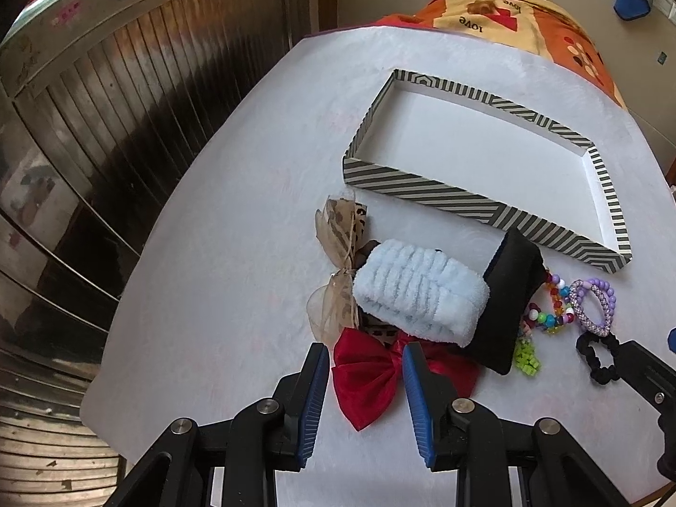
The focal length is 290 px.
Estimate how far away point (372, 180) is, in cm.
26.1
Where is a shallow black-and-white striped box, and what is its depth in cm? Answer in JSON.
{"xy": [367, 175], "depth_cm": 25.6}
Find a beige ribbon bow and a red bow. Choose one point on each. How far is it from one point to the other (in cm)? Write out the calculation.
Beige ribbon bow: at (331, 308), depth ≈ 19.9 cm
Red bow: at (367, 369), depth ≈ 18.4 cm
Gap in the image plane ≈ 4.6 cm
Depth gap = 19.9 - 18.4 = 1.5 cm
Distance = √(gap in the image plane² + depth gap²) = √(4.6² + 1.5²) = 4.8 cm
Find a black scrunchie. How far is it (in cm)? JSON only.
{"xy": [599, 373], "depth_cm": 19.2}
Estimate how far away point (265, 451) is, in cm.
6.1
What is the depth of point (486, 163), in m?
0.306
